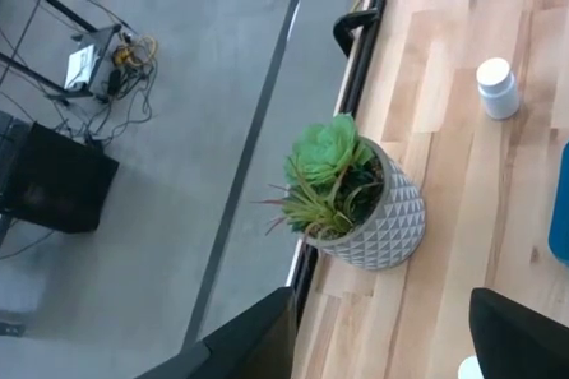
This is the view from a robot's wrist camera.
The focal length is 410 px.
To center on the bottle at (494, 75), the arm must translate right.
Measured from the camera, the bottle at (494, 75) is forty-six centimetres away.
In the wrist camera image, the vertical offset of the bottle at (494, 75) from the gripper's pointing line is six centimetres up.
